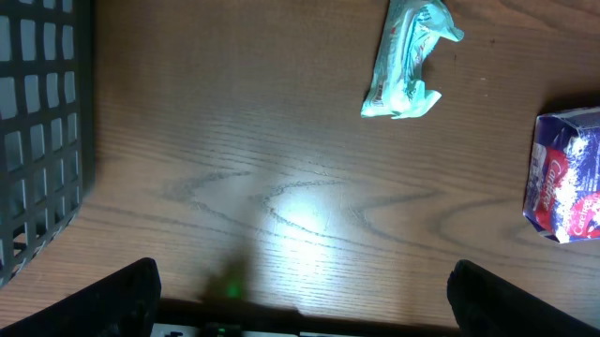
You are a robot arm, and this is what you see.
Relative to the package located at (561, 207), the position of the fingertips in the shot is lower.
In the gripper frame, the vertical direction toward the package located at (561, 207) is down.
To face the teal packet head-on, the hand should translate 3.8 inches to the right and 2.8 inches up.
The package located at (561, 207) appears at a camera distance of 11.7 inches.
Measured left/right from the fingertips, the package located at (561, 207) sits 10.1 inches to the right.
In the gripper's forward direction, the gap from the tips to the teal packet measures 8.0 inches.
